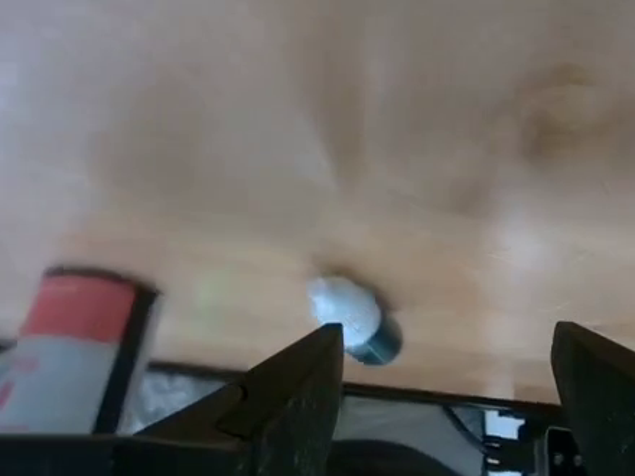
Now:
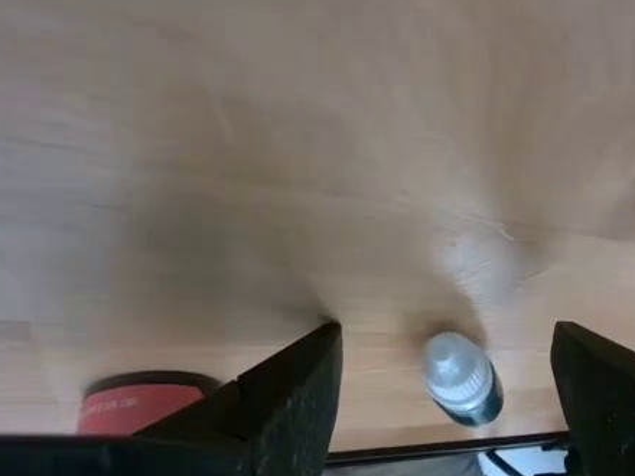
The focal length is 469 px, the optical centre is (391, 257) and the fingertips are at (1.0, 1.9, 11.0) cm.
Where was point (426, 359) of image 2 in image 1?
[315, 292]
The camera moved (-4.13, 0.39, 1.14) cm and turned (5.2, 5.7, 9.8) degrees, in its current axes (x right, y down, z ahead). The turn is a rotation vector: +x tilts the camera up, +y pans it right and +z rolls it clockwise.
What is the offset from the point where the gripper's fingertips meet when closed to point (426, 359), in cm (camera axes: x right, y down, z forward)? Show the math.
In image 1: (315, 292)
Lens distortion: small
Corrected for the turn = (315, 292) rotated by (-5.2, -5.7, -9.8) degrees = (276, 353)
Disparity in x = 276 - 426 = -150 px
Pixels from centre = 276 - 391 = -115 px
Depth = (focal length * move right - pixels from centre * move ahead) / disparity = (469 * (-4.13) - (-115) * 1.14) / (-150) = (-1936.97 - (-131.1)) / (-150) = -1805.87 / (-150) = 12.0 cm
Right of the camera = (x - centre x) * depth / focal length = (426 - 391) * 12.0 / 469 = 0.9 cm
Down from the camera = (y - centre y) * depth / focal length = (359 - 257) * 12.0 / 469 = 2.6 cm
From the fingertips = (right, down, depth) - fingertips = (0.9, 2.6, 12.0) - (1.0, 1.9, 11.0) = (-0.1, 0.7, 1.0) cm
Would closing now pinch that exact spot? maybe
